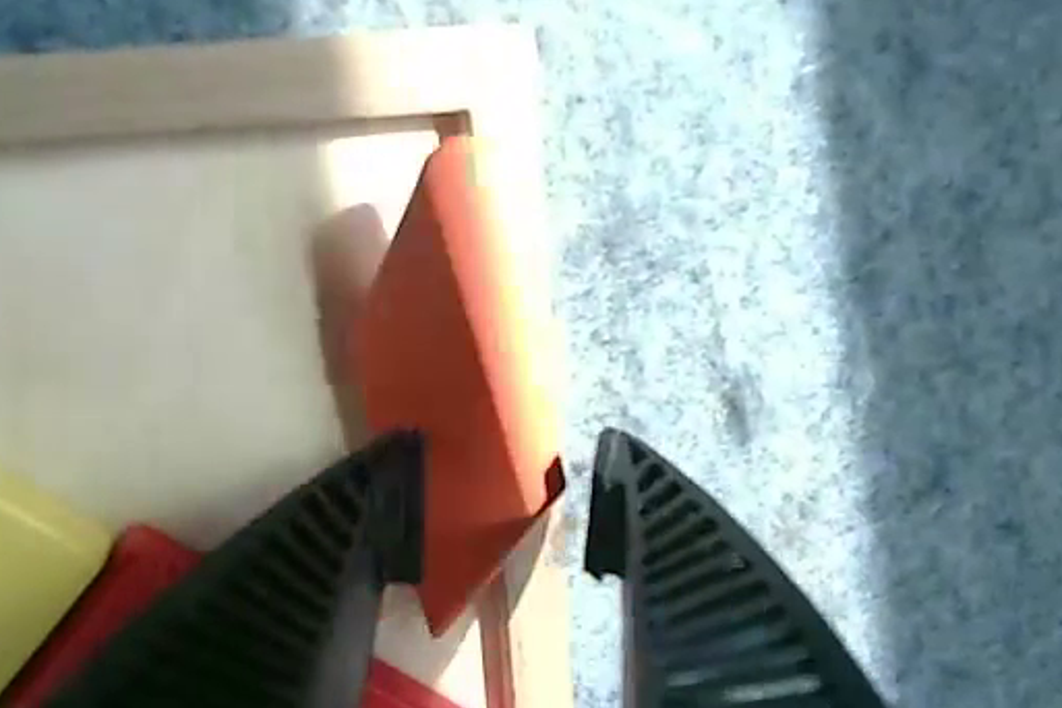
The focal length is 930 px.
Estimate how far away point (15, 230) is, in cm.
11.5
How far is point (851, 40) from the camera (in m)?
0.146
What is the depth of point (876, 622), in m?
0.171
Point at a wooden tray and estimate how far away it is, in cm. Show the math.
Pixel: (63, 255)
Endpoints: (160, 49), (192, 543)
Size in pixels = √((192 - 160)² + (543 - 49)²) = 495 px
True size ≈ 6.6 cm
Distance from the camera = focal length × true size / size in pixels = 930 × 6.6 / 495 = 12.4 cm
